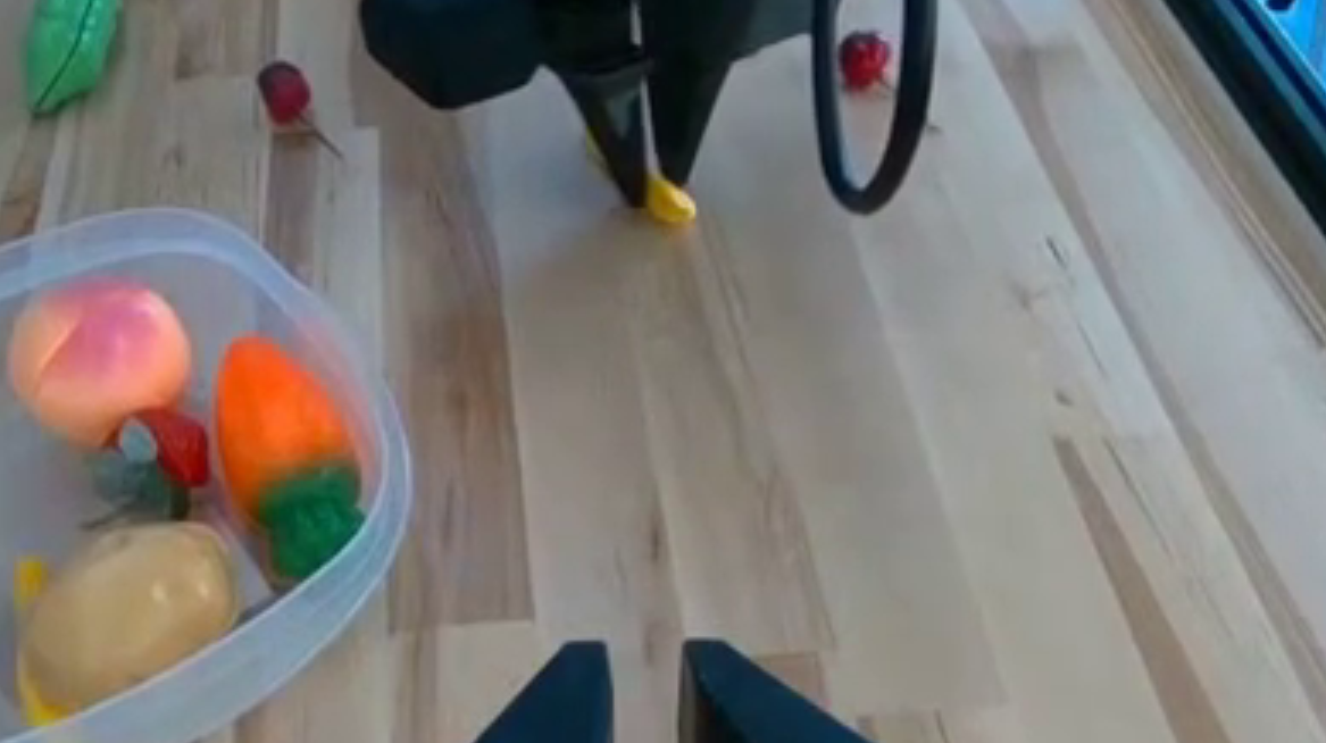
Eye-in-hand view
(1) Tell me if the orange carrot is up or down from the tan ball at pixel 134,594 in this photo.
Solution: Up
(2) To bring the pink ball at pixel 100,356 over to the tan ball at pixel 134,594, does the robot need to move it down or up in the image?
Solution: Down
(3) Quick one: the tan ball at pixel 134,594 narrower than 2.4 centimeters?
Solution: Nope
